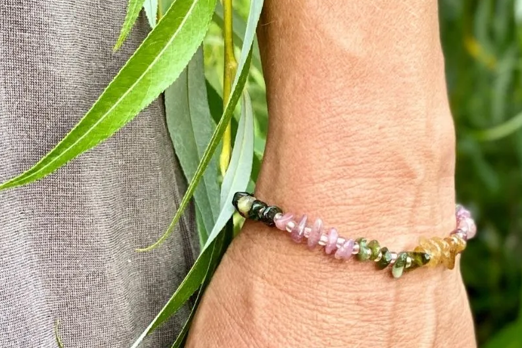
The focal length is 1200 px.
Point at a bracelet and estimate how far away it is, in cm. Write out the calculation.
Location: (360, 247)
Edges: (237, 211), (461, 251)
Apparent span = √((461 - 237)² + (251 - 211)²) = 228 px
Actual span ≈ 6.8 cm
Depth = focal length × actual span / apparent span = 1200 × 6.8 / 228 = 35.8 cm
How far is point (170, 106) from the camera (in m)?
0.37
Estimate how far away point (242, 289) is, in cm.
35.9
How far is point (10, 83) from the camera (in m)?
0.32
